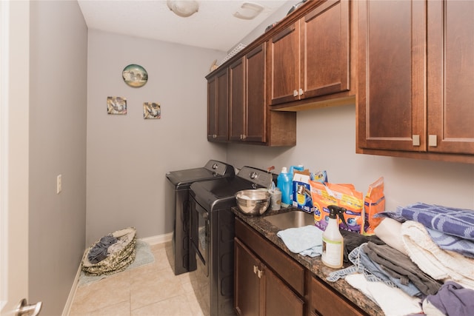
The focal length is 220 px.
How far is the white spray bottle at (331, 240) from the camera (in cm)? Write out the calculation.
Endpoints: (335, 205), (332, 268)
True span ≈ 26.8 cm
Span in the image = sqrt((335 - 332)^2 + (268 - 205)^2) = 63 px
Distance = focal length * true span / span in the image = 220 * 26.8 / 63 = 93.6 cm
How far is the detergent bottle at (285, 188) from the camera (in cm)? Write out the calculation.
Endpoints: (284, 166), (285, 205)
True span ≈ 29.8 cm
Span in the image = sqrt((285 - 284)^2 + (205 - 166)^2) = 39 px
Distance = focal length * true span / span in the image = 220 * 29.8 / 39 = 168.1 cm
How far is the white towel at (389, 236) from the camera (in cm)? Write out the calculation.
Endpoints: (373, 231), (406, 248)
True span ≈ 15.0 cm
Span in the image = sqrt((406 - 373)^2 + (248 - 231)^2) = 37 px
Distance = focal length * true span / span in the image = 220 * 15.0 / 37 = 89.2 cm
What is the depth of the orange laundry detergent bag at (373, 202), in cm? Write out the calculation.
Endpoints: (374, 181), (373, 234)
True span ≈ 29.3 cm
Span in the image = sqrt((374 - 373)^2 + (234 - 181)^2) = 53 px
Distance = focal length * true span / span in the image = 220 * 29.3 / 53 = 121.6 cm
